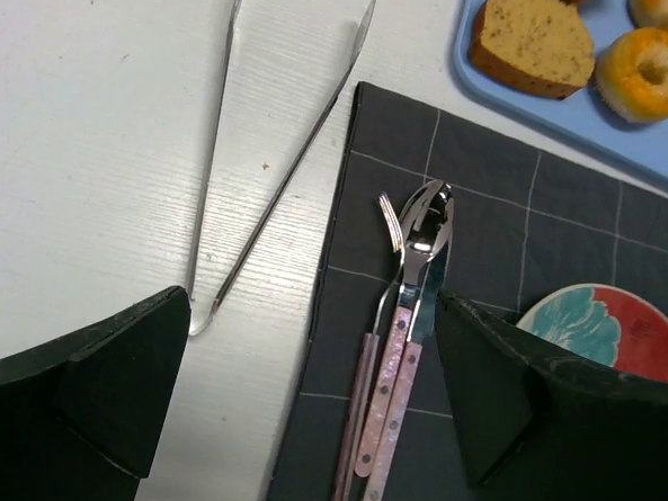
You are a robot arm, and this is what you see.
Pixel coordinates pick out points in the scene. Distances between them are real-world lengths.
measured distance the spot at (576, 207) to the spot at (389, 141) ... 182 mm
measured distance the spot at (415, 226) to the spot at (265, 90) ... 147 mm
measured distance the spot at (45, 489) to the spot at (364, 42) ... 352 mm
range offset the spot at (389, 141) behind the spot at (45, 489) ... 263 mm
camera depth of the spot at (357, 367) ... 301 mm
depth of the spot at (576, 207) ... 387 mm
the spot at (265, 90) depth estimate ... 319 mm
